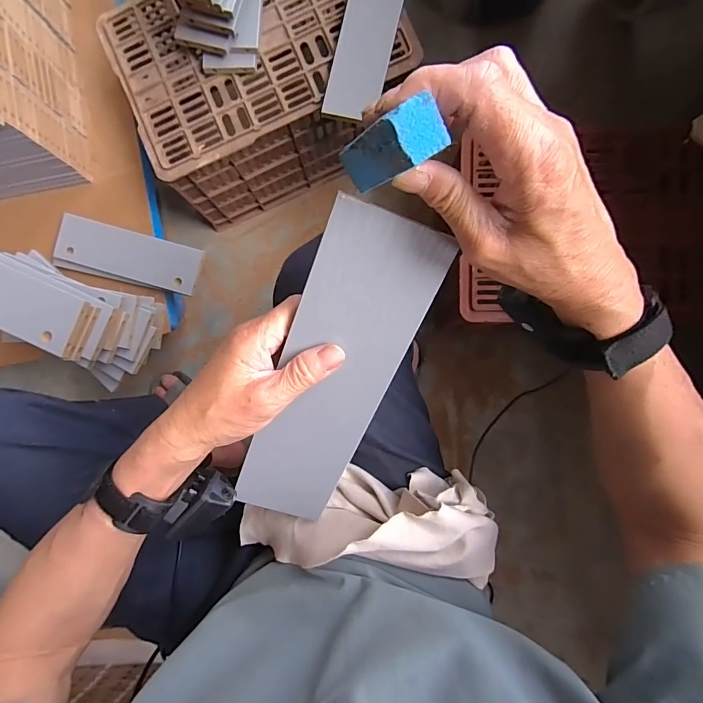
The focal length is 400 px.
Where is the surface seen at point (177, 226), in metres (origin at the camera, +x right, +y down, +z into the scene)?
(-0.388, -0.278, 0.876)

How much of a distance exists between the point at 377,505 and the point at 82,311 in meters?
0.452

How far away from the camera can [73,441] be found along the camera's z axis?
39.4cm

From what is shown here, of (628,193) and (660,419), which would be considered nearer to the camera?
(660,419)

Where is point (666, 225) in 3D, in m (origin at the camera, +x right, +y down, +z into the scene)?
(0.464, -0.185, 0.600)

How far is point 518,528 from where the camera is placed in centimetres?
82.1

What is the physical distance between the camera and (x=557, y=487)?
0.799m

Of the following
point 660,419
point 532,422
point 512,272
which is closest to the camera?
point 512,272

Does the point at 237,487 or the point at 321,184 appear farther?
the point at 321,184

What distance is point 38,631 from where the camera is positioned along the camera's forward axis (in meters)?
0.276

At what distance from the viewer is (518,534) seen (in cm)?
81.9

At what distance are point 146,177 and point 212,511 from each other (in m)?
0.659

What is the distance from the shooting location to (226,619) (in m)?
0.327

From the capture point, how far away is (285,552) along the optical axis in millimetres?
370

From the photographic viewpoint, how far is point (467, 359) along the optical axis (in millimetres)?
850

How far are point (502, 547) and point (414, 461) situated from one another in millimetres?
582

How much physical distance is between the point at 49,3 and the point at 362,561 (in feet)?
3.283

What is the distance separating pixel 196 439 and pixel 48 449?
22.2 centimetres

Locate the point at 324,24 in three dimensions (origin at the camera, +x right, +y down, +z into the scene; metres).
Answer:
(-0.042, -0.499, 0.615)

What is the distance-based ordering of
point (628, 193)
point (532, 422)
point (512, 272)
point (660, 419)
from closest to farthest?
point (512, 272) → point (660, 419) → point (628, 193) → point (532, 422)

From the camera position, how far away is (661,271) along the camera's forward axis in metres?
0.604

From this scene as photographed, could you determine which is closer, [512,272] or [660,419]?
[512,272]

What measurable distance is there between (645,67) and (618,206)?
0.601 m
